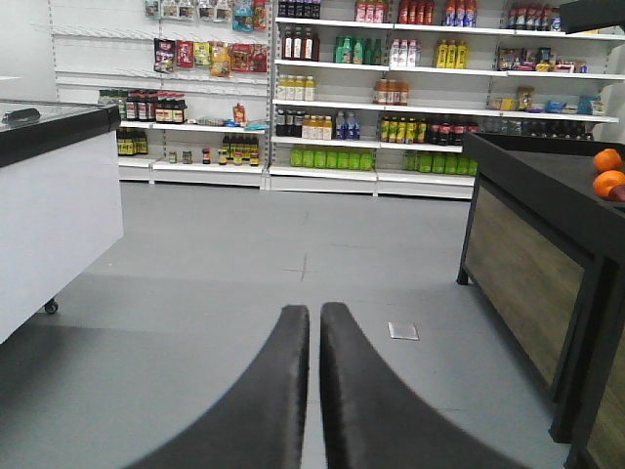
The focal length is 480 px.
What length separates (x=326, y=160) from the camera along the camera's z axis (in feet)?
13.337

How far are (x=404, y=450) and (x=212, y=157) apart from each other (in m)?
4.199

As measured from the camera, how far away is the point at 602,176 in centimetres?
140.3

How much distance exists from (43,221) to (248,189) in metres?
2.649

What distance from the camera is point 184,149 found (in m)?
4.185

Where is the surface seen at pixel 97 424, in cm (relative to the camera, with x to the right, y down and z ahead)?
(-61.0, 59.8, 141.6)

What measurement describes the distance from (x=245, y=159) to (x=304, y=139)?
1.733ft

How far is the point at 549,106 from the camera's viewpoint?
12.920 feet

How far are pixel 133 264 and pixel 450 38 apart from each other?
9.817ft

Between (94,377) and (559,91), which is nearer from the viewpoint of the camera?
(94,377)

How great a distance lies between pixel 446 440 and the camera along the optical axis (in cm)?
6.5

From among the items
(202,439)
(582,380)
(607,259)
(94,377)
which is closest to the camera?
(202,439)

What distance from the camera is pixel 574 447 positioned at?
1.290 metres

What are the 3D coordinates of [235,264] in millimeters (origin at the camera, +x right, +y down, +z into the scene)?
(-382, 243, 2547)

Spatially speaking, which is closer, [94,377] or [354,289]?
[94,377]

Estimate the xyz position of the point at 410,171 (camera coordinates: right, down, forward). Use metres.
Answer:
(0.878, -0.402, 4.155)

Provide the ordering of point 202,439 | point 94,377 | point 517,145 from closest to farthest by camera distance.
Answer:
1. point 202,439
2. point 94,377
3. point 517,145

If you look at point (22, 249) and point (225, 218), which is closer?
point (22, 249)

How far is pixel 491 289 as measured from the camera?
2.022 metres

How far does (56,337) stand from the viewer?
1.830m

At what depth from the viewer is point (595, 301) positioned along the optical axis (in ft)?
4.165

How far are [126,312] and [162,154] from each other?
243.5 centimetres

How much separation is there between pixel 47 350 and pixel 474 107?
3575mm
